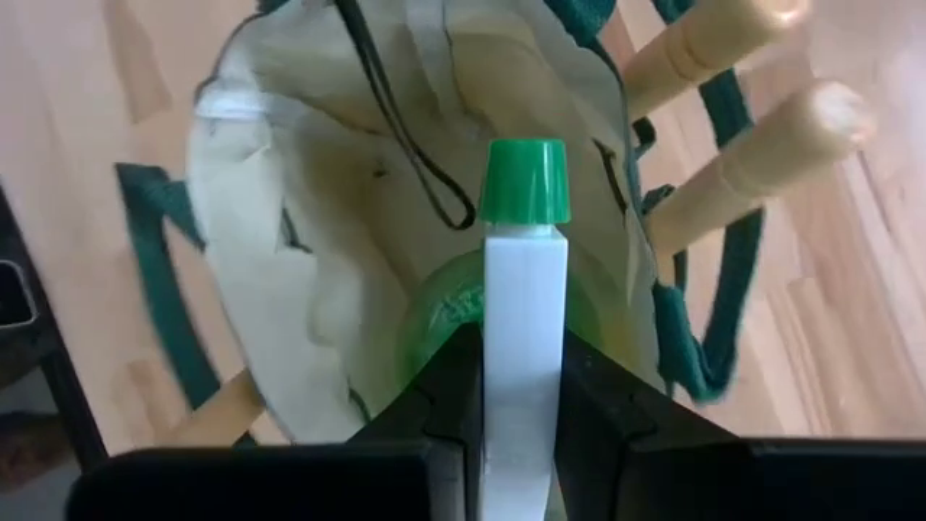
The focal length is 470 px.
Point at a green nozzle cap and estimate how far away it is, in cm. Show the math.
Pixel: (525, 185)
Opposite edges: (524, 139), (524, 223)
Size in the image = 223 − 139 = 84 px
Physical size ≈ 1.4 cm
Distance from the camera = focal length × physical size ÷ size in the image = 470 × 1.4 ÷ 84 = 7.8 cm
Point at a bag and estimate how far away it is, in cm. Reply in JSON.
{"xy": [439, 84], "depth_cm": 15.5}
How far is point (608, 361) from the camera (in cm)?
8.3
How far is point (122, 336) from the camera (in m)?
0.306
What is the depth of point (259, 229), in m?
0.159
